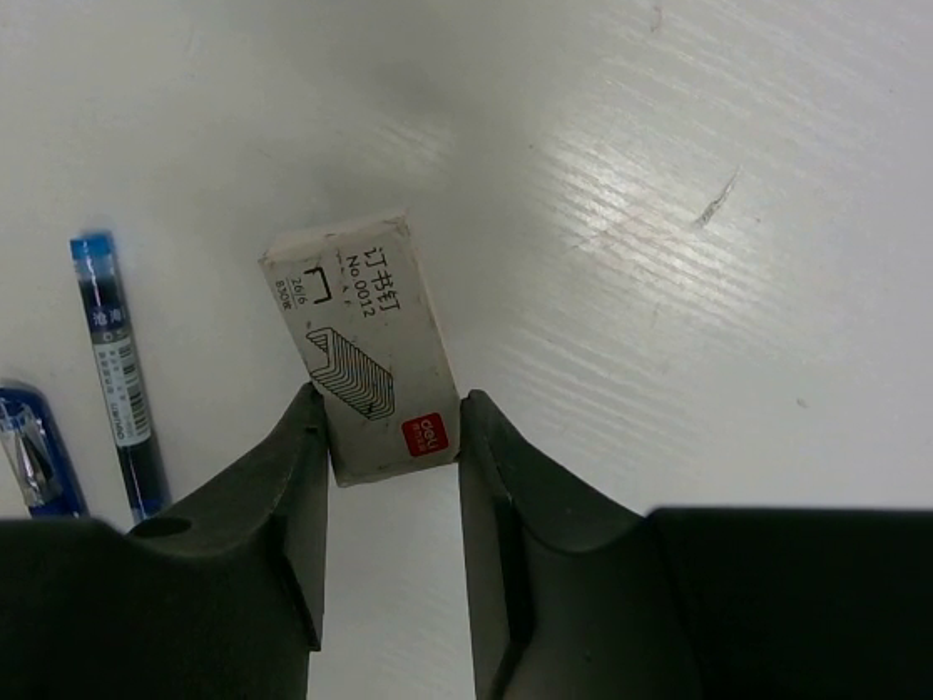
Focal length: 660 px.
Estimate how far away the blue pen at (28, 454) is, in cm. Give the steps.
Actual size: about 1.4 cm
Edges: (11, 461), (60, 442)
Size in the image = sqrt((60 - 11)^2 + (461 - 442)^2) = 53 px
Depth = focal length * actual size / size in the image = 660 * 1.4 / 53 = 17.4 cm
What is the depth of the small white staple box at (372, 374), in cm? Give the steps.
Actual size: about 5.2 cm
Edges: (329, 227), (402, 474)
Size in the image = sqrt((402 - 329)^2 + (474 - 227)^2) = 258 px
Depth = focal length * actual size / size in the image = 660 * 5.2 / 258 = 13.3 cm
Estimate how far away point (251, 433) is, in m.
0.185
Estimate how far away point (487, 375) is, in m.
0.173
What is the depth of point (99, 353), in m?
0.176
